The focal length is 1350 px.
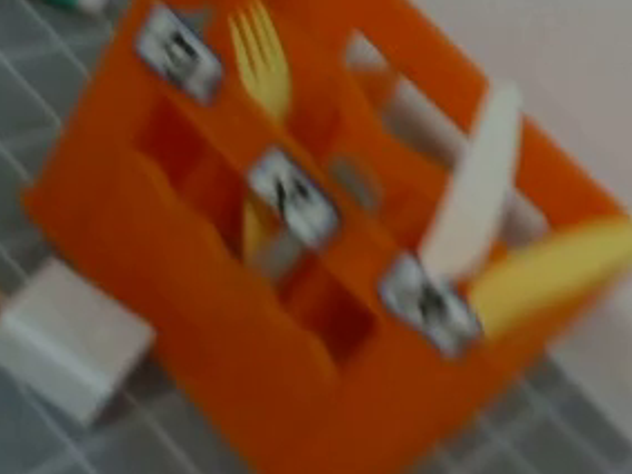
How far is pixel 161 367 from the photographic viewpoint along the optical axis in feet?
1.721

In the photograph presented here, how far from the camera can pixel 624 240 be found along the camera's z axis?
0.508 m

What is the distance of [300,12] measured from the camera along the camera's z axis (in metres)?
0.598

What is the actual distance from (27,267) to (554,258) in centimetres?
20.0

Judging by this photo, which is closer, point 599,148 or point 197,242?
point 197,242

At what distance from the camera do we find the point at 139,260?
1.671ft

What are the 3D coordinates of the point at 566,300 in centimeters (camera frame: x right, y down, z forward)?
(9.2, 2.4, 50.7)

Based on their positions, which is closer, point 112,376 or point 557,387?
point 112,376

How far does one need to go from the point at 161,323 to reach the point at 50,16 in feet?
0.607

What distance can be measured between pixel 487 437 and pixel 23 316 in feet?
0.753

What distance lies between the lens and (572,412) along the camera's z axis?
0.641 meters

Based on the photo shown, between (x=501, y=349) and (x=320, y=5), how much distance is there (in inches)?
7.37

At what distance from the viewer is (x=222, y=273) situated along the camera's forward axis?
1.619 ft

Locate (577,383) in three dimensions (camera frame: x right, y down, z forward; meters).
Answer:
(0.126, 0.071, 0.664)

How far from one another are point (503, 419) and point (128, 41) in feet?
0.813

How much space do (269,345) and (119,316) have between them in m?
0.058

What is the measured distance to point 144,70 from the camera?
1.605 feet

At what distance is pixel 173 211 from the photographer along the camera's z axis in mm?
497

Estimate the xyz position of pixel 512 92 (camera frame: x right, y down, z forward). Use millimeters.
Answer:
(70, -52, 497)

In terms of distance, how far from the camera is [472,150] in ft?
1.616
